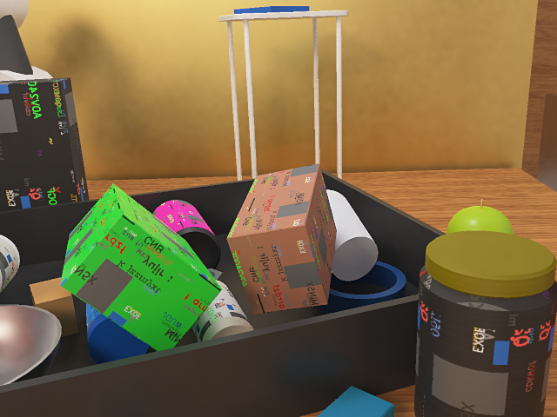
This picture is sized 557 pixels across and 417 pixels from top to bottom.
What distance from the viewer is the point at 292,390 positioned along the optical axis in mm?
396

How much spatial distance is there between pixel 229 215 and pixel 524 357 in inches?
19.43

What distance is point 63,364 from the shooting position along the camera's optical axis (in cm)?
47.8

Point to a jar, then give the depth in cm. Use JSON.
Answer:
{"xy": [485, 326], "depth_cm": 32.3}

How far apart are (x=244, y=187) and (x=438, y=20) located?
51.6 centimetres

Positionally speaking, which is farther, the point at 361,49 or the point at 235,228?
the point at 361,49

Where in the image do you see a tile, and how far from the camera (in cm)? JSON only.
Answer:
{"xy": [271, 9], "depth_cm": 78.5}

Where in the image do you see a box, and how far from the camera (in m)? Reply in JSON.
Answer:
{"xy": [137, 271], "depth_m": 0.380}

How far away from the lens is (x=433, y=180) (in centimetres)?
99.9

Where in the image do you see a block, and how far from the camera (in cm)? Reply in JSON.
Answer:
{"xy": [56, 303], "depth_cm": 51.0}

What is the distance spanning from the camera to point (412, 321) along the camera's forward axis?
1.364 ft

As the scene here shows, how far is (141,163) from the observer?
1102mm

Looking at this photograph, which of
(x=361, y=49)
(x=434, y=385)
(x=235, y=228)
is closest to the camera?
(x=434, y=385)

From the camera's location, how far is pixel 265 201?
47.2 centimetres

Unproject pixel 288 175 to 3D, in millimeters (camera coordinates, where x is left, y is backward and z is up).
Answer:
(-9, -511, 30)

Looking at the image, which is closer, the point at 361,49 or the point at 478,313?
the point at 478,313

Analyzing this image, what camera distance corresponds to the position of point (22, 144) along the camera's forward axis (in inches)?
28.00

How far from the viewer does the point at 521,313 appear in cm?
31.8

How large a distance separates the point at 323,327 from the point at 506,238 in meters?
0.14

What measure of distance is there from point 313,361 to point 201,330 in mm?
109

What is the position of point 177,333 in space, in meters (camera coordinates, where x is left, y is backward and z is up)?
(0.072, -0.397, -0.090)
